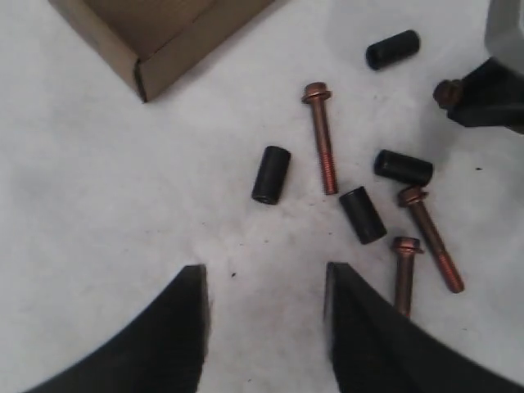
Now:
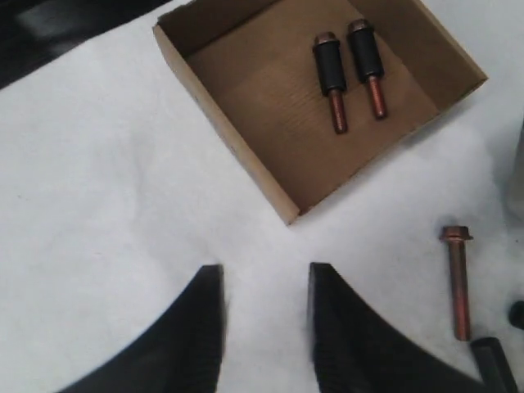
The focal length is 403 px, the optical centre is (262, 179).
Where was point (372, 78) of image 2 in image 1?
out of view
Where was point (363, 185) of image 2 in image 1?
[221, 56]
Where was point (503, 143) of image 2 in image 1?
[355, 7]
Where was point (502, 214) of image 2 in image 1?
[360, 73]
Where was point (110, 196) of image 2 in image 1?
out of view
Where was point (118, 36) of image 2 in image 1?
out of view
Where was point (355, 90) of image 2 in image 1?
out of view
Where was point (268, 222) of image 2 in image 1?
[119, 101]
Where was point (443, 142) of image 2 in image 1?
[298, 9]
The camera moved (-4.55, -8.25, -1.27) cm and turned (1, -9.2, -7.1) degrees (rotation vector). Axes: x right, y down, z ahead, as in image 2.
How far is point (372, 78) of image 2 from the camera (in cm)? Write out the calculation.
In image 1: out of view, so can't triangulate
Depth by eye ~ 29.5 cm
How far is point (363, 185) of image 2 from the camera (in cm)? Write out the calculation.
In image 1: (221, 56)
Lens distortion: small
With the camera's turn undone = (221, 56) rotated by (-1, 9.2, 7.1) degrees = (301, 64)
Shift in y = 64 - 185 = -121 px
Pixels from centre = 64 - 179 = -115 px
Depth = (focal length * move down - pixels from centre * move ahead) / shift = (403 * (-8.25) - (-115) * (-1.27)) / (-121) = (-3324.75 - 146.05) / (-121) = -3470.8 / (-121) = 28.7 cm
